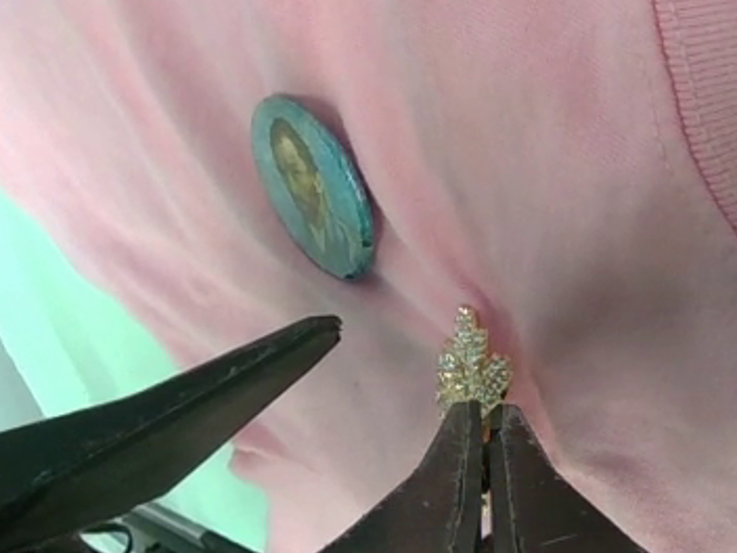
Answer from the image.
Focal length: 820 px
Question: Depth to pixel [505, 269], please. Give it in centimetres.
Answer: 14.7 cm

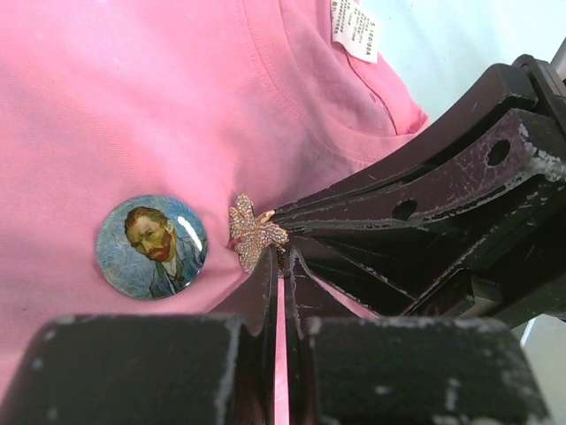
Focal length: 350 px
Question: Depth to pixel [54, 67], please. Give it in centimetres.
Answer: 12.9 cm

